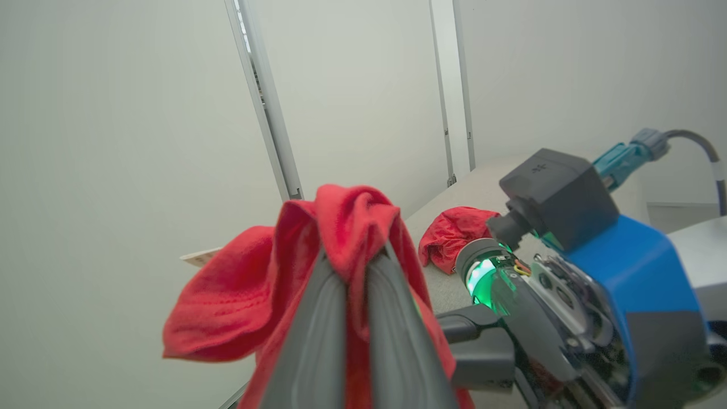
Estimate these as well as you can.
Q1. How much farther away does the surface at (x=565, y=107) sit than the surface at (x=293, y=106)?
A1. 32.3 centimeters farther.

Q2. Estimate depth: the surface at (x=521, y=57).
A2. I'd estimate 114.1 centimeters.

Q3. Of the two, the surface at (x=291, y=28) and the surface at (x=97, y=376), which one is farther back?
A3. Looks like the surface at (x=291, y=28).

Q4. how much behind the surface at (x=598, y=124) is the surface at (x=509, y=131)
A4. Just about 22.5 centimeters.

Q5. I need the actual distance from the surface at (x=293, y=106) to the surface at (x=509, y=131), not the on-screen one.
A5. Roughly 102.1 centimeters.

